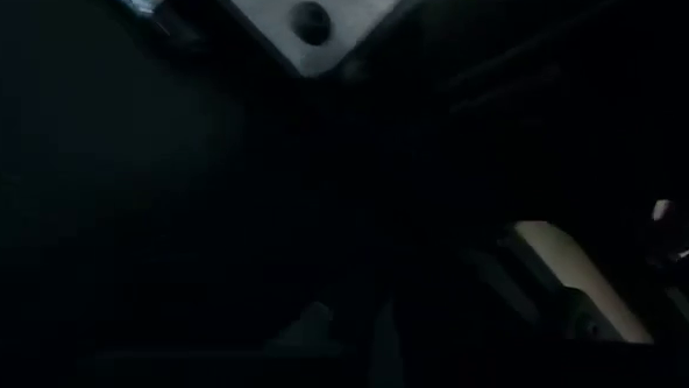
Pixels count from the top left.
further back: the spot at pixel (548, 274) or the spot at pixel (45, 227) - The spot at pixel (548, 274).
the spot at pixel (8, 124) z-depth - 8.1 centimeters.
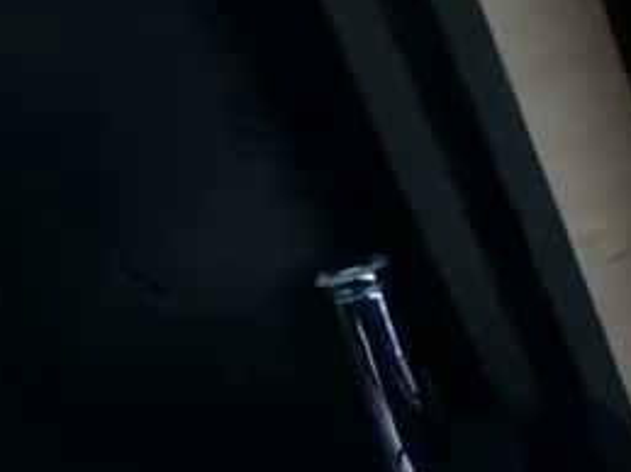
the spot at pixel (142, 217) z-depth - 10.8 centimeters.
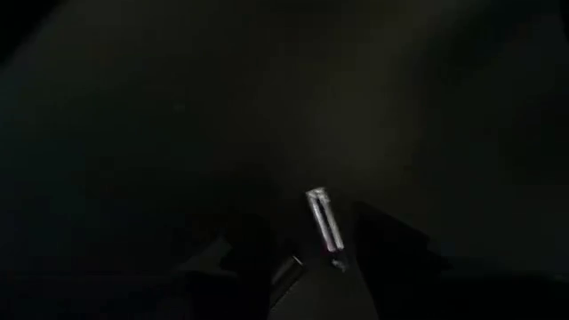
the spot at pixel (50, 261) z-depth - 14.1 centimeters.
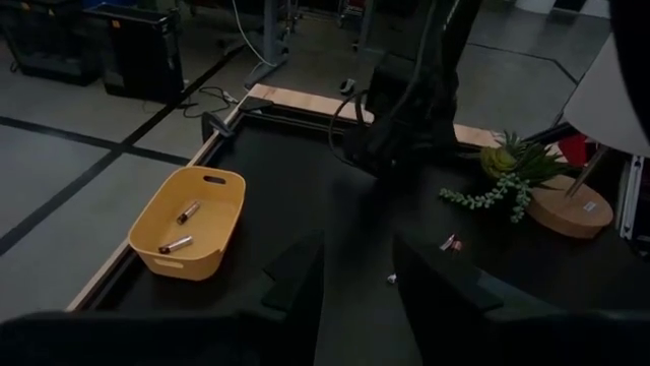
the spot at pixel (266, 21) z-depth - 277.1 centimeters.
